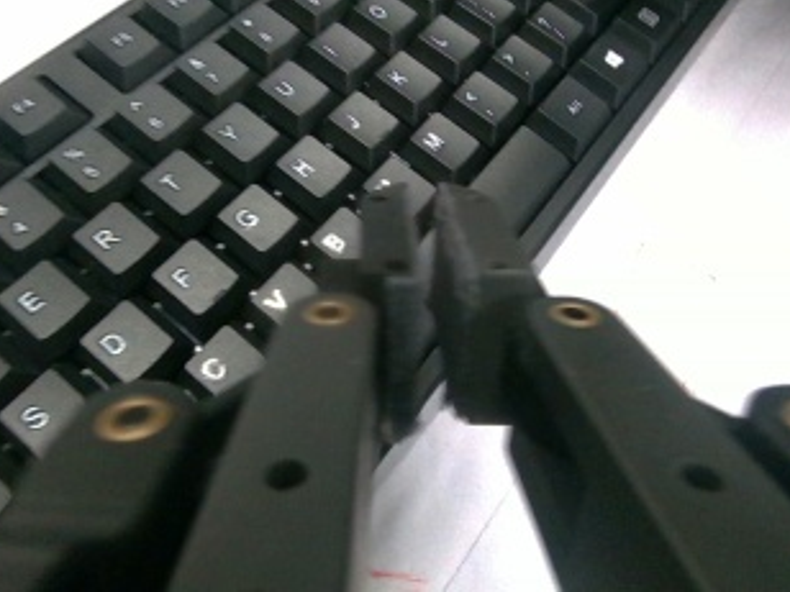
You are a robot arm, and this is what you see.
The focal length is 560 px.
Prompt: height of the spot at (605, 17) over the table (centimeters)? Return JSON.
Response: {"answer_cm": 1.7}

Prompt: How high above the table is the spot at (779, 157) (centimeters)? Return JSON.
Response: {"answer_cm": 0.0}

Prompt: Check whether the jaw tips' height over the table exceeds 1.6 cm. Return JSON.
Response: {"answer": true}

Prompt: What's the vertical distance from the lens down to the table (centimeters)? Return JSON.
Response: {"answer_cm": 13.1}

